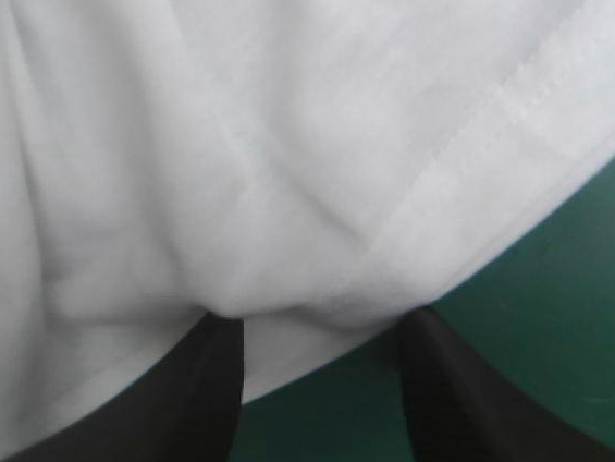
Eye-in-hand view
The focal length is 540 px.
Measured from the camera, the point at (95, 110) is 103mm away.
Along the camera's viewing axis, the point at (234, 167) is 105mm out.
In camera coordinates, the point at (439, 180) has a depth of 105mm.
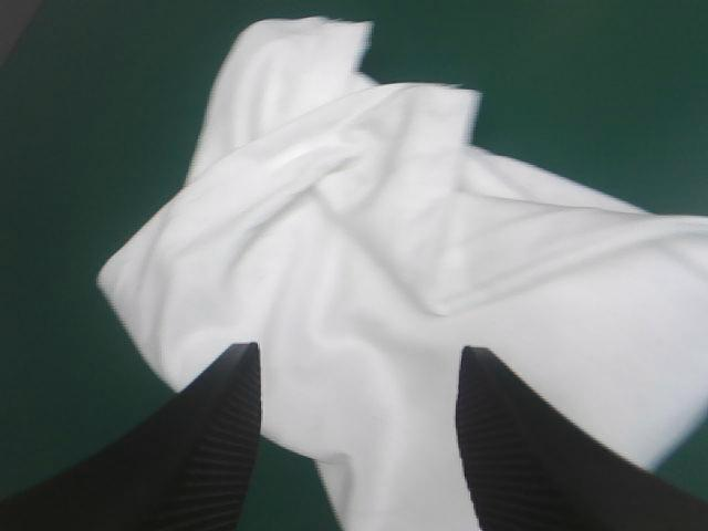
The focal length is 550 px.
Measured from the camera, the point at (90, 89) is 446mm away.
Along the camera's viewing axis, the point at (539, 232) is 230mm out.
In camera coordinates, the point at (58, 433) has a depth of 371mm.
